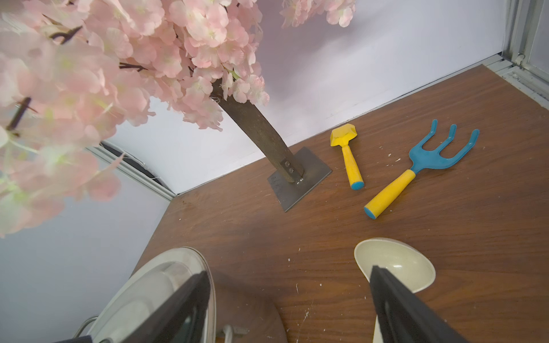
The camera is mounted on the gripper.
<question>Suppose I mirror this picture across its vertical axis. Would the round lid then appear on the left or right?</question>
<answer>right</answer>
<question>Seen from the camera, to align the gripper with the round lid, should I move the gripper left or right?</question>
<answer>left</answer>
